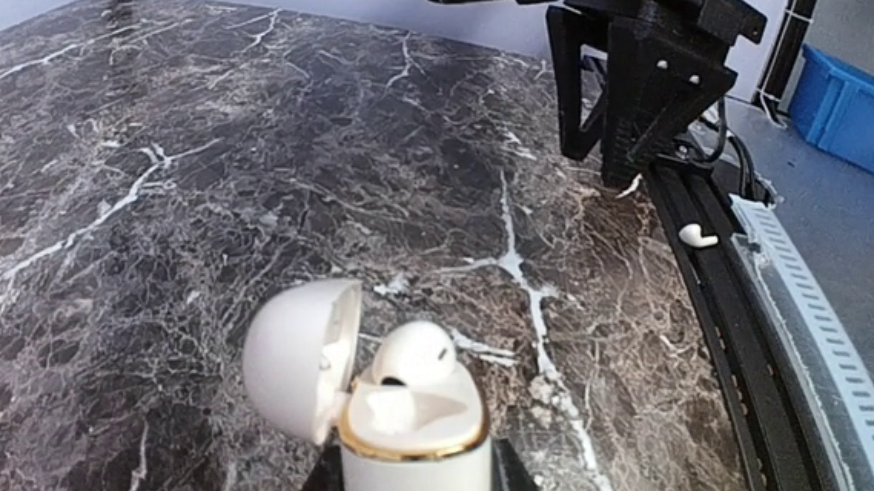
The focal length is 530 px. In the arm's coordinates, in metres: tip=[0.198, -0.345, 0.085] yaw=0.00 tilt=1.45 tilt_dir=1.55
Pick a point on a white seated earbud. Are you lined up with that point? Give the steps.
White seated earbud: at (417, 353)
Spot straight below the gripper: (419, 464)
Gap right in the picture: about -0.004 m
Gap up in the picture: about 0.006 m
Picture right, in the arm's axes = (cos(yaw), sin(yaw)) = (cos(0.00), sin(0.00)) = (1.000, 0.000)
Picture up, in the arm's axes = (-sin(yaw), cos(yaw)) = (0.000, 1.000)
Move = gap right * picture right + gap up * picture up = -0.004 * (1.000, 0.000) + 0.006 * (0.000, 1.000) = (-0.004, 0.006) m
Goal = tip + move = (0.198, -0.345) + (-0.004, 0.006) = (0.194, -0.339) m
Distance to move = sqrt((-0.004)^2 + 0.006^2) = 0.007 m
Lined up (within 0.02 m)? 0.007 < 0.02, so yes
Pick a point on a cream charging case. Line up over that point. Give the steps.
Cream charging case: at (413, 441)
Spot straight below the gripper: (419, 464)
Gap right in the picture: about -0.006 m
Gap up in the picture: about -0.013 m, after correcting for the viewing angle (in raw pixels, the point is above the landing spot)
Picture right, in the arm's axes = (cos(yaw), sin(yaw)) = (cos(0.00), sin(0.00)) = (1.000, 0.000)
Picture up, in the arm's axes = (-sin(yaw), cos(yaw)) = (0.000, 1.000)
Move = gap right * picture right + gap up * picture up = -0.006 * (1.000, 0.000) + (-0.013) * (0.000, 1.000) = (-0.006, -0.013) m
Goal = tip + move = (0.198, -0.345) + (-0.006, -0.013) = (0.192, -0.358) m
Distance to move = sqrt((-0.006)^2 + (-0.013)^2) = 0.014 m
Lined up already (within 0.02 m)? 0.014 < 0.02, so yes
